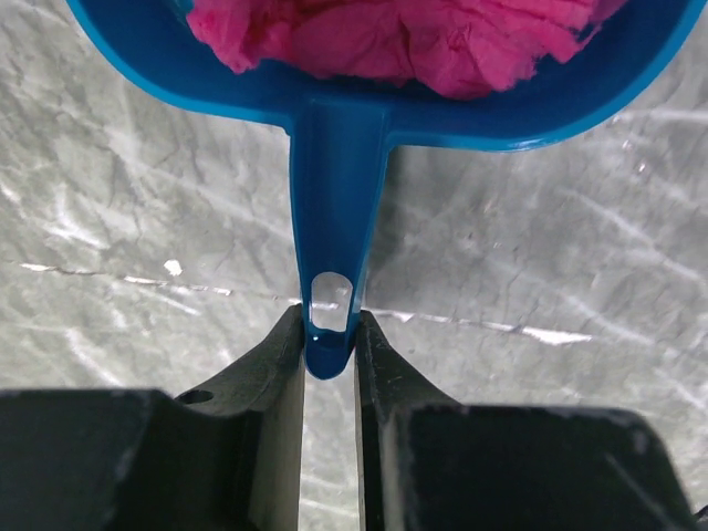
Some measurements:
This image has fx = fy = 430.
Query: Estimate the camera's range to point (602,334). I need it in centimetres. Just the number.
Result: 15.3
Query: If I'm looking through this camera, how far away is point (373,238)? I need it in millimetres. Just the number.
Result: 138
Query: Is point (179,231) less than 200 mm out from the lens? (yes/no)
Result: yes
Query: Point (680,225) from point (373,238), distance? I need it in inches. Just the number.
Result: 3.5
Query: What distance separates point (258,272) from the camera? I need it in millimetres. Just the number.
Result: 152
